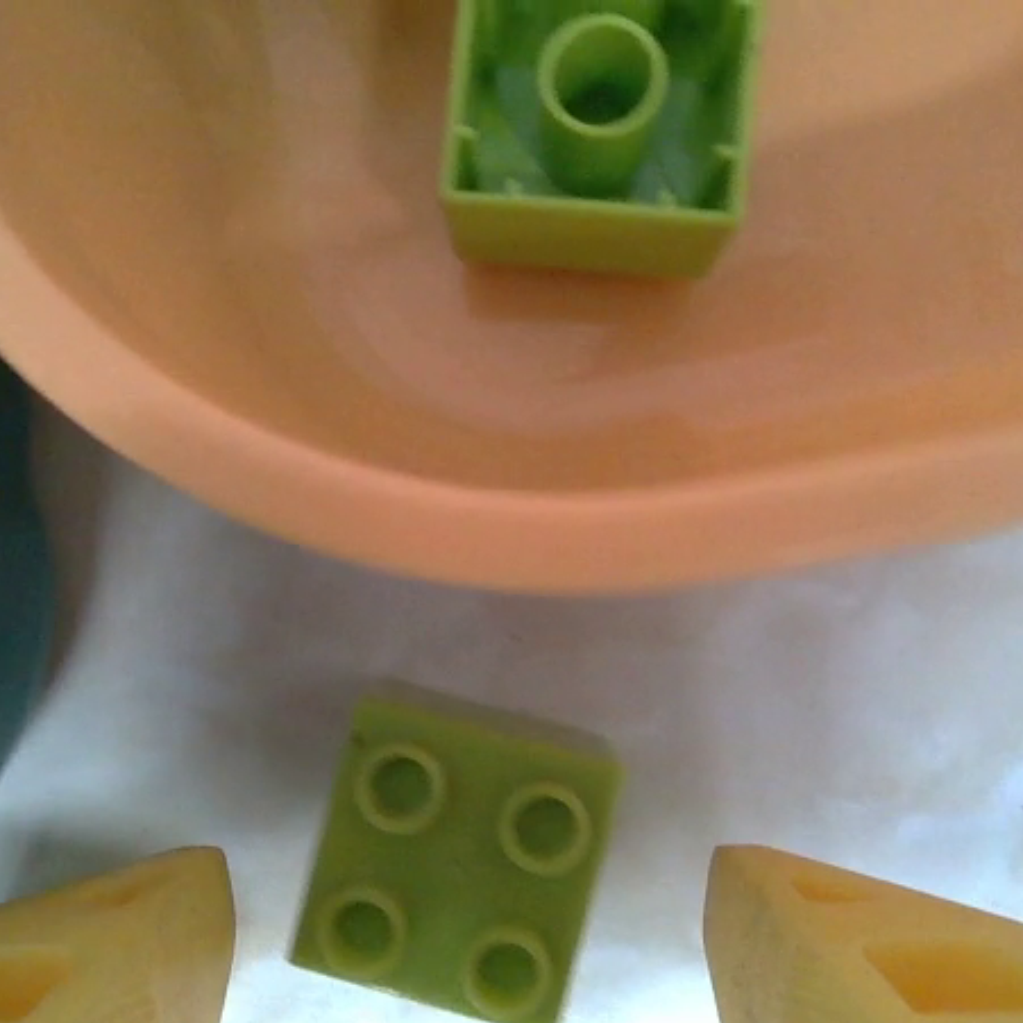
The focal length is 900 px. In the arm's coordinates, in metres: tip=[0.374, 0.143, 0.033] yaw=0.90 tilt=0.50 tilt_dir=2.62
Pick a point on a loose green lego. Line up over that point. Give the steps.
Loose green lego: pixel (459, 858)
Spot straight below the gripper: (473, 872)
Offset right in the image ≈ -0.001 m
Offset up in the image ≈ 0.002 m
Image right, in the arm's axes = (cos(yaw), sin(yaw)) = (cos(0.90), sin(0.90)) = (0.622, 0.783)
Image up, in the arm's axes = (-sin(yaw), cos(yaw)) = (-0.783, 0.622)
Move = offset right * image right + offset up * image up = -0.001 * (0.622, 0.783) + 0.002 * (-0.783, 0.622) = (-0.002, 0.000) m
New position = tip + move = (0.374, 0.143) + (-0.002, 0.000) = (0.372, 0.143) m
Distance to move = sqrt((-0.002)^2 + 0.000^2) = 0.002 m
Lined up before moving (within 0.02 m)? 0.002 < 0.02, so yes
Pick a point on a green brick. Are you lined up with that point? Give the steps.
Green brick: pixel (599, 137)
Spot straight below the gripper: (473, 872)
Offset right in the image ≈ 0.014 m
Offset up in the image ≈ 0.080 m
Image right, in the arm's axes = (cos(yaw), sin(yaw)) = (cos(0.90), sin(0.90)) = (0.622, 0.783)
Image up, in the arm's axes = (-sin(yaw), cos(yaw)) = (-0.783, 0.622)
Move = offset right * image right + offset up * image up = 0.014 * (0.622, 0.783) + 0.080 * (-0.783, 0.622) = (-0.054, 0.061) m
New position = tip + move = (0.374, 0.143) + (-0.054, 0.061) = (0.320, 0.204) m
Distance to move = sqrt((-0.054)^2 + 0.061^2) = 0.081 m
Lined up (within 0.02 m)? 0.081 >= 0.02, so no
